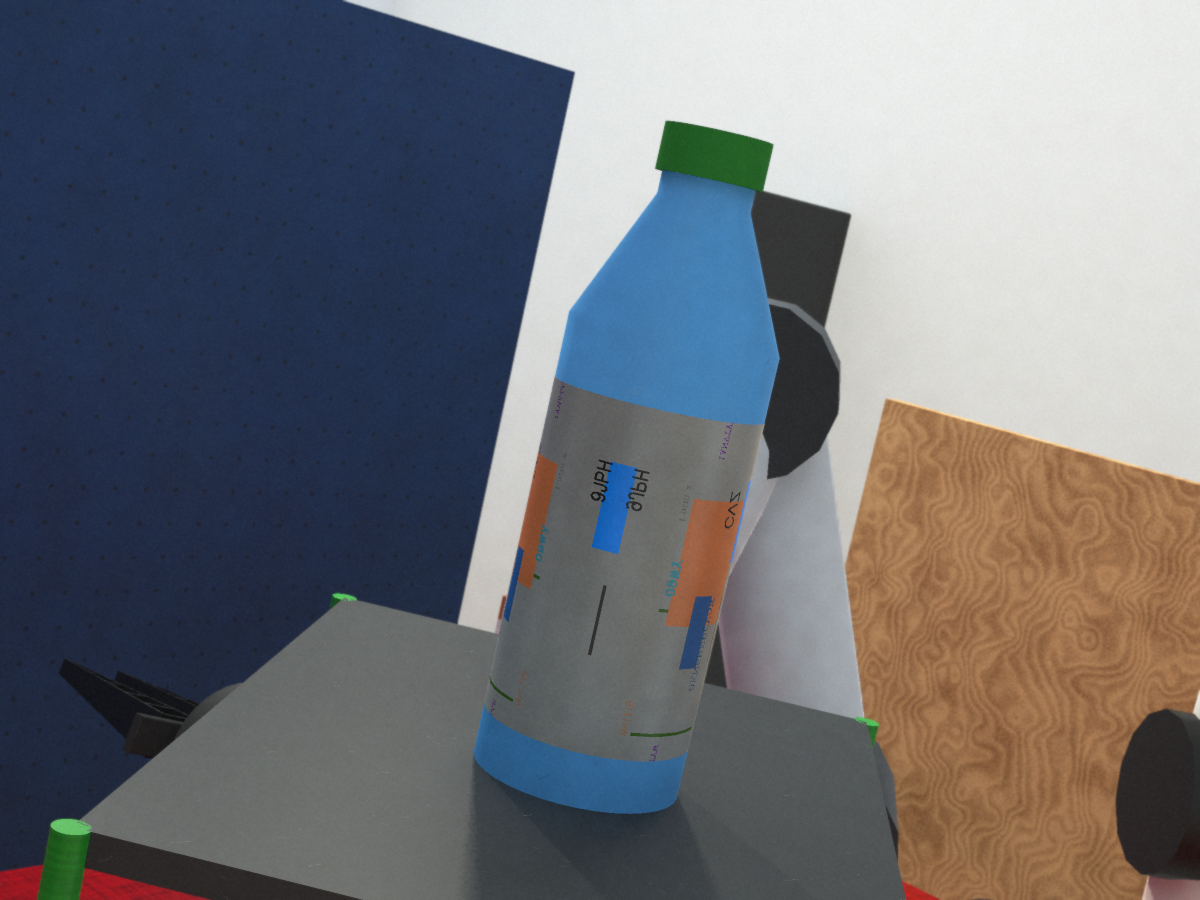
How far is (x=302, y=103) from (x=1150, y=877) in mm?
856

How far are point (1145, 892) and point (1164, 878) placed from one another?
25mm

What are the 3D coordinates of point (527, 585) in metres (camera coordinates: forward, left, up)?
(0.472, 0.020, -0.037)

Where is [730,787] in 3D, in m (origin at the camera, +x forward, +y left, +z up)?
(0.514, -0.038, -0.099)

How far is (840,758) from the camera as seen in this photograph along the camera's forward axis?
1.867ft

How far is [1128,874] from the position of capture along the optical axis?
1451 mm

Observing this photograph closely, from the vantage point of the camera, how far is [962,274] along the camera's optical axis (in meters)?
3.851

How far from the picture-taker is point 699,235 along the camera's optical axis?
459 mm

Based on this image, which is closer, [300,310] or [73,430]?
[73,430]

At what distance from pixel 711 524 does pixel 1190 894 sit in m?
0.644

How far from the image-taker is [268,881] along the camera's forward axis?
0.381m

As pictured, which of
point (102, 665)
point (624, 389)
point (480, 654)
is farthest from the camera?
point (102, 665)

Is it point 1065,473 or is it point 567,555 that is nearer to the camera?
point 567,555

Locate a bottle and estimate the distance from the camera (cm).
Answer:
(638, 494), 45.6 cm

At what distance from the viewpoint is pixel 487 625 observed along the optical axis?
4.487 metres

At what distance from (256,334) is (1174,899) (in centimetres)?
82.0

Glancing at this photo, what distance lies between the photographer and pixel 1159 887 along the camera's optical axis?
100.1 centimetres

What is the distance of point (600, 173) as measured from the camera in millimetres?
4309
